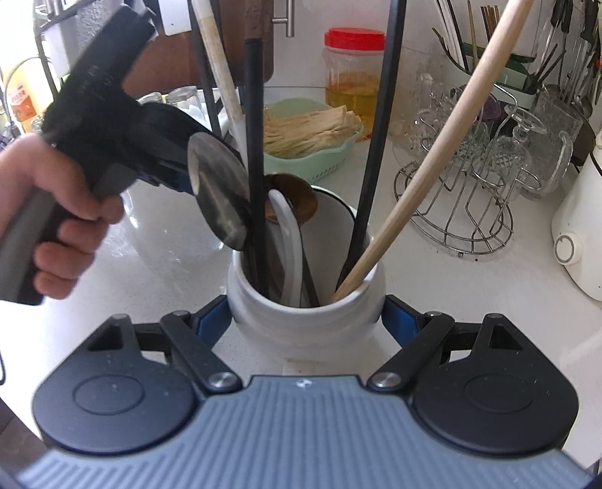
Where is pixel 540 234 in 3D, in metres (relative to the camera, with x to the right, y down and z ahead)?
(0.329, 0.005, 0.285)

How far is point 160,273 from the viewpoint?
10.30 inches

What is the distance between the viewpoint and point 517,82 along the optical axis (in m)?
0.305

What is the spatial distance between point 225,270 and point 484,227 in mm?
303

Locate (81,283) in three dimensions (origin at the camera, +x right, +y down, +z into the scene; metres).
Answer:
(-0.267, 0.062, 0.249)

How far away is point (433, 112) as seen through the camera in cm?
27.0

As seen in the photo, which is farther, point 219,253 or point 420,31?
point 420,31

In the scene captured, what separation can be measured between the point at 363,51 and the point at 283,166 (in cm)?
20.5

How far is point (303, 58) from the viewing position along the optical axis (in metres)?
0.412

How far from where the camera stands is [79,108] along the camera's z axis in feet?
0.306

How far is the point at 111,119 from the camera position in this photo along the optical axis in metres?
0.113

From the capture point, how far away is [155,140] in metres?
0.134

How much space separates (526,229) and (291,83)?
17.73 inches

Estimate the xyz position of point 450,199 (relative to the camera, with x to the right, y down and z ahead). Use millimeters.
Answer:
(188, -40, 323)

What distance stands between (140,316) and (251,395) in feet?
0.776

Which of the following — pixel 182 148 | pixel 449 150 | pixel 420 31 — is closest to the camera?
pixel 449 150

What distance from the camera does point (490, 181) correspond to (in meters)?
0.316

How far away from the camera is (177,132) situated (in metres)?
0.136

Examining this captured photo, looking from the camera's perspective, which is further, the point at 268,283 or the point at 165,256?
the point at 165,256

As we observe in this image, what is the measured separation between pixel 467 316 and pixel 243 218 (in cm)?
23.5

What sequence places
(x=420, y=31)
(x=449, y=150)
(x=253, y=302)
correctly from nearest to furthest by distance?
(x=449, y=150)
(x=253, y=302)
(x=420, y=31)

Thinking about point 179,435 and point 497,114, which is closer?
point 179,435

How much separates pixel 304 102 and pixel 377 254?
1.124 feet
